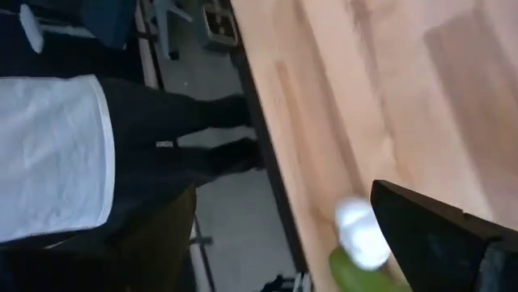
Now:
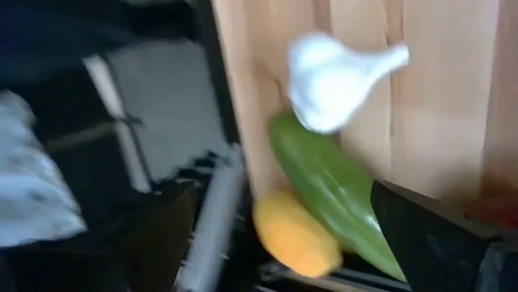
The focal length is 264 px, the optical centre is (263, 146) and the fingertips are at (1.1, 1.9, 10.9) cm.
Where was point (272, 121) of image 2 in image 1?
[331, 258]
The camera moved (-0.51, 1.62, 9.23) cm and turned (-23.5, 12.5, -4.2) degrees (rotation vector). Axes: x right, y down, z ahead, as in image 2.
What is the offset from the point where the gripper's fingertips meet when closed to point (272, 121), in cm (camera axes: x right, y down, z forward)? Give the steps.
In image 1: (331, 258)
Lens distortion: small
Corrected for the turn = (331, 258) rotated by (23.5, -12.5, 4.2) degrees = (265, 144)
Disparity in y = 144 - 121 = 23 px
Pixels from centre = 144 - 146 = -2 px
Depth = (focal length · move down - pixels from centre · move ahead) / disparity = (264 · 1.62 - (-2) · 9.23) / 23 = (427.68 - (-18.46)) / 23 = 446.14 / 23 = 19.4 cm
Right of the camera = (x - centre x) · depth / focal length = (272 - 263) · 19.4 / 264 = 0.7 cm
Down from the camera = (y - centre y) · depth / focal length = (121 - 146) · 19.4 / 264 = -1.8 cm
Offset = (right, down, depth) - fingertips = (0.7, -1.8, 19.4) - (1.1, 1.9, 10.9) = (-0.4, -3.7, 8.5) cm
Would closing now pinch that exact spot? no
